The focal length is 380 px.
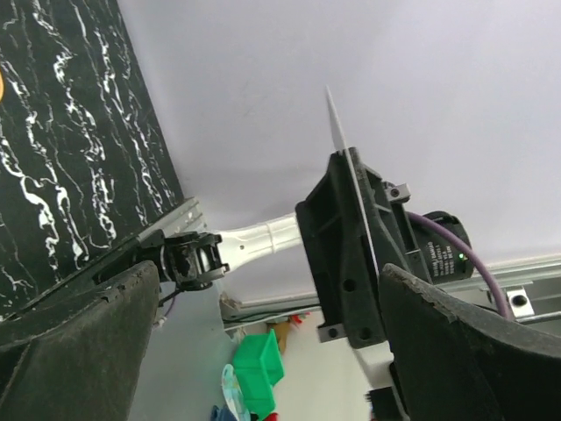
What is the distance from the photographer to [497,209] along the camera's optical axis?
76.8 centimetres

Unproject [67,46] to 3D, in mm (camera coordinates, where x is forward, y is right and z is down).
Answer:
(562, -322, -247)

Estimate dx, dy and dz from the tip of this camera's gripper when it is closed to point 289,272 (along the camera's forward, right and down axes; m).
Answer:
(0.727, 0.027, 0.124)

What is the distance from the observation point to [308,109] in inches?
30.05

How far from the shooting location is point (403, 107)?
0.730m

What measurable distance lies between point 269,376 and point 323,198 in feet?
2.749

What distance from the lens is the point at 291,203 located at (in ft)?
2.750

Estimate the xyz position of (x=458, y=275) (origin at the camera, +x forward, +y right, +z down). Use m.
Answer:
(0.313, 0.147, 0.054)

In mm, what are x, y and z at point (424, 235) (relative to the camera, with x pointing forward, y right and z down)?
(316, 120, 21)

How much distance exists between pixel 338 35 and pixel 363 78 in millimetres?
91

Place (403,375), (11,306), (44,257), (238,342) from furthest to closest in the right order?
(238,342) → (44,257) → (11,306) → (403,375)

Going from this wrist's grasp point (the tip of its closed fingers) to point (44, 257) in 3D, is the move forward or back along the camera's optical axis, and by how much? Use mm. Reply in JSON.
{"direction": "forward", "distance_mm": 297}

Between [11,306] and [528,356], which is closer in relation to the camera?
[528,356]

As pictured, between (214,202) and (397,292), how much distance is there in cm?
77.2

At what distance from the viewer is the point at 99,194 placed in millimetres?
566

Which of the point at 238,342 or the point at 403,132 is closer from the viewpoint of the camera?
the point at 403,132

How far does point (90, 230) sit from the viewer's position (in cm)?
53.3

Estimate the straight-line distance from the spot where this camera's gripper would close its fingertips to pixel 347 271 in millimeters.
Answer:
81

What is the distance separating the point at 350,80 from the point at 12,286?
24.91 inches

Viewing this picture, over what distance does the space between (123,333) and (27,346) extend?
45 mm

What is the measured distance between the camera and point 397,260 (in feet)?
0.689

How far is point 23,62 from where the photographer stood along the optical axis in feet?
1.565

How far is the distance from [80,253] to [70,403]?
18.83 inches

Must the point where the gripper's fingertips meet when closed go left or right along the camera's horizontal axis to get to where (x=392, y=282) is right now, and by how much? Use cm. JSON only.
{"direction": "right", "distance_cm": 4.3}

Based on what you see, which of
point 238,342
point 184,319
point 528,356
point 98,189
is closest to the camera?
point 528,356

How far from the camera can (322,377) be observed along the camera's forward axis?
210.7cm

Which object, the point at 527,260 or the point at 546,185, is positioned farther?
the point at 527,260
